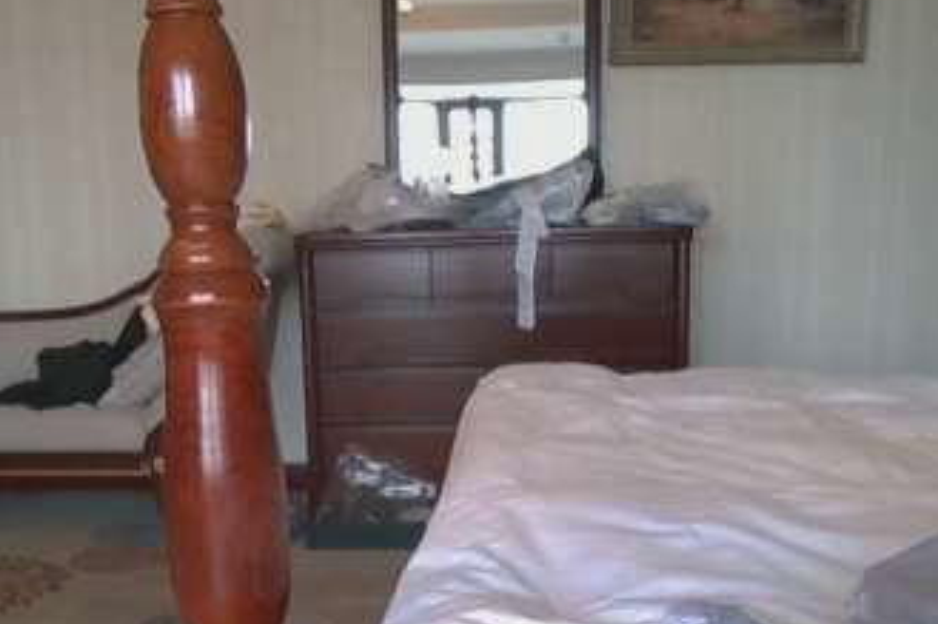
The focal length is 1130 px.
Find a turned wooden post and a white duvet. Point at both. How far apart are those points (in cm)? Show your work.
Turned wooden post: pixel (220, 500), depth ≈ 86.3 cm
White duvet: pixel (608, 500), depth ≈ 97.2 cm
Offset across the image ≈ 31.6 cm
Depth offset = 97.2 - 86.3 = 10.9 cm
Total distance = sqrt(offset across the image^2 + depth offset^2) = sqrt(31.6^2 + 10.9^2) = 33.4 cm
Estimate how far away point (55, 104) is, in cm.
385.1
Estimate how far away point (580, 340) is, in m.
3.362
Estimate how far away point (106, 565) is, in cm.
311.5
